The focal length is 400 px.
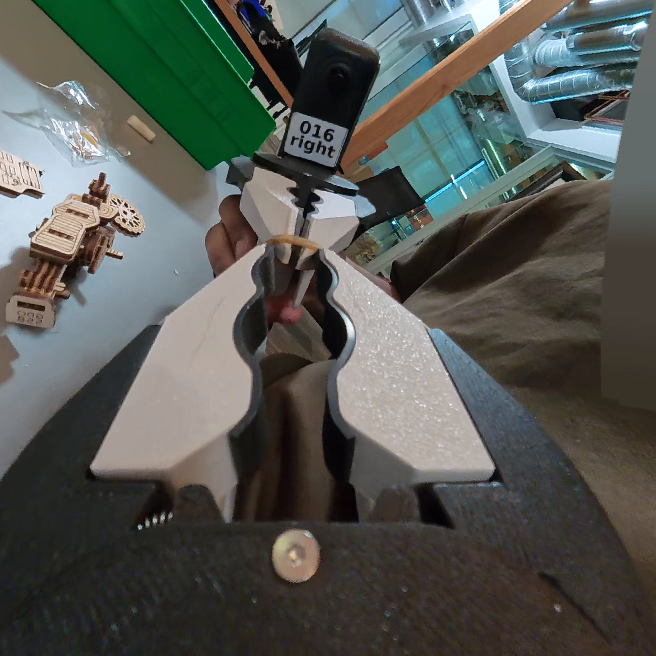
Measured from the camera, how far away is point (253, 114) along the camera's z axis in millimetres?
404

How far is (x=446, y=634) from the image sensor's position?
4.9 cm

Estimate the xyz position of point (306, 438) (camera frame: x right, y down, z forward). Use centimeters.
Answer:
(-1.4, 6.1, 23.3)

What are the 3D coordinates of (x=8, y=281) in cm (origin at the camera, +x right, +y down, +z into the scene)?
(-14.1, -2.1, 16.3)

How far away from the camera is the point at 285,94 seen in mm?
1441

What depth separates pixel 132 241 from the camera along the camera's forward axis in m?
0.254

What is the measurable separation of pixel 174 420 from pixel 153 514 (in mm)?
16

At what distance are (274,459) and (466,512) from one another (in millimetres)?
182

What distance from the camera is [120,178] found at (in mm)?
279

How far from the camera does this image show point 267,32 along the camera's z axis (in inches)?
53.13

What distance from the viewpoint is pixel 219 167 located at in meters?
0.499

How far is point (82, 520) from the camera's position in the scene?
0.058 meters

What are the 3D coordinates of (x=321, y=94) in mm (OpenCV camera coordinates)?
(-5, -152, 240)

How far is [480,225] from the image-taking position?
0.405 meters
